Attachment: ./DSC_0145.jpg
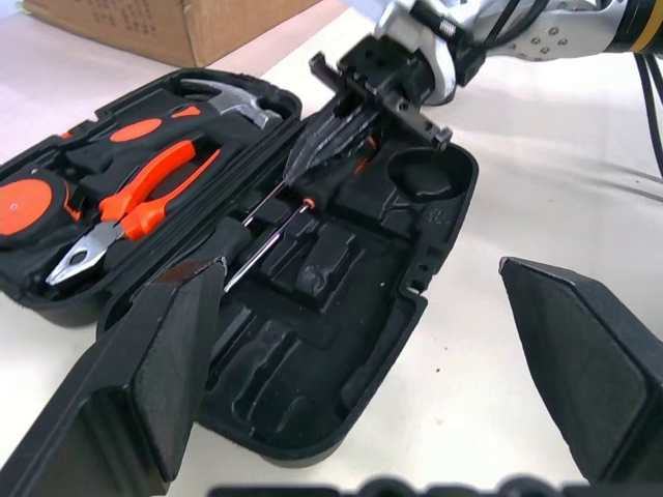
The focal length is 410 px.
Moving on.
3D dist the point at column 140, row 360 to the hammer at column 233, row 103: 0.315 meters
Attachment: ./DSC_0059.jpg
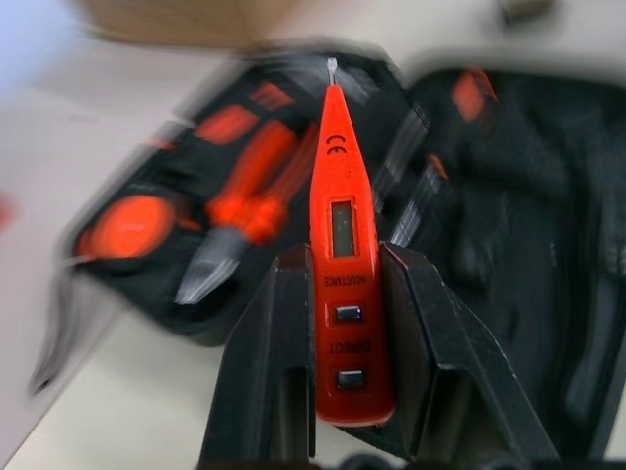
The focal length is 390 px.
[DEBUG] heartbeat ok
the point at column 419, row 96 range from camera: 0.276 meters
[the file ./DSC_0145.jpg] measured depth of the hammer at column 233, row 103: 0.339 meters
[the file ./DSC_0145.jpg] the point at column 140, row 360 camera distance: 0.061 meters
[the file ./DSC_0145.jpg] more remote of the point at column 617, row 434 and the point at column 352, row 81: The point at column 352, row 81
